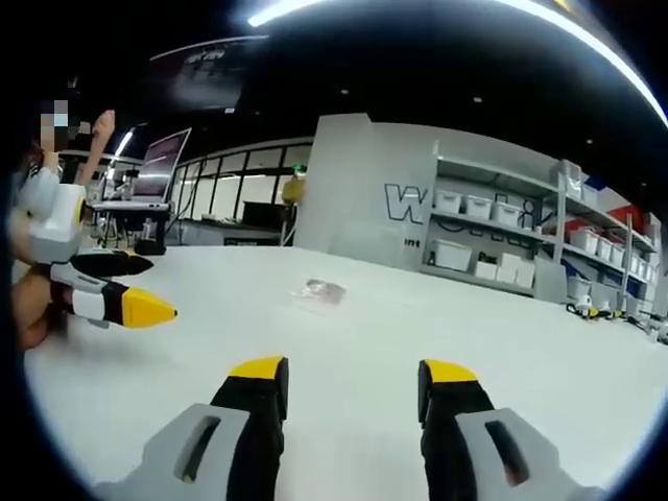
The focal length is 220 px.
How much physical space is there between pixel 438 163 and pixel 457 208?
51.3 cm

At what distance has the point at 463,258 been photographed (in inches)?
82.33

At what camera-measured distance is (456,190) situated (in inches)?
94.90

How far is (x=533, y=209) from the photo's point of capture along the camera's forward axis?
82.71 inches

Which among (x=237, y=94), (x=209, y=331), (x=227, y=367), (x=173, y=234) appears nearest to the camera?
(x=227, y=367)

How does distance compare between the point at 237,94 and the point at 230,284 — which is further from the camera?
the point at 237,94

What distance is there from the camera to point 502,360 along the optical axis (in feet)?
0.715

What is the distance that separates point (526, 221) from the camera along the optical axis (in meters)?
2.157

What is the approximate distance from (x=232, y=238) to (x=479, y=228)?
9.349ft

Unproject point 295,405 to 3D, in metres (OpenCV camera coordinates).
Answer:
(-0.036, 0.104, 0.130)

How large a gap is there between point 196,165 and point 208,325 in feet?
19.826

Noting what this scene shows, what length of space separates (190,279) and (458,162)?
2305 mm

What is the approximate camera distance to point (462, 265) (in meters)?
2.104

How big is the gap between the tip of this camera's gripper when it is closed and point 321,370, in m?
0.078

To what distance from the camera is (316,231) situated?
2.847 m

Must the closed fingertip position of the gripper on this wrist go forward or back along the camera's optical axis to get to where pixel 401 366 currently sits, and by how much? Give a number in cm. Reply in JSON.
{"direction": "forward", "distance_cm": 7.7}

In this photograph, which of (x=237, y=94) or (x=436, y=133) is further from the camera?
(x=436, y=133)

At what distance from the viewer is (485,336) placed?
300 millimetres

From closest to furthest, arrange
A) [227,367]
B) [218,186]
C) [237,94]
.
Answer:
1. [227,367]
2. [237,94]
3. [218,186]

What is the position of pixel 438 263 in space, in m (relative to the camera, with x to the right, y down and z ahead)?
(0.963, 0.037, 2.161)

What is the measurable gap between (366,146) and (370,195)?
0.678 m

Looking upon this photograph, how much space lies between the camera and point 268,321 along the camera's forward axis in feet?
0.852

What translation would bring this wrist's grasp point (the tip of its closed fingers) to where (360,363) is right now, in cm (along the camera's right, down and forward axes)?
(0.3, 4.8, 7.6)

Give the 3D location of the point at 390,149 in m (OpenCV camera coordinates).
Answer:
(0.592, -1.457, 2.631)

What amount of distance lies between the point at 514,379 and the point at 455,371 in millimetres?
189

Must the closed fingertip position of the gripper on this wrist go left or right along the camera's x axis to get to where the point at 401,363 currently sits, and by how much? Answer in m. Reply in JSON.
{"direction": "right", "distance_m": 0.047}

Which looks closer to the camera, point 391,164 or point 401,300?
point 401,300
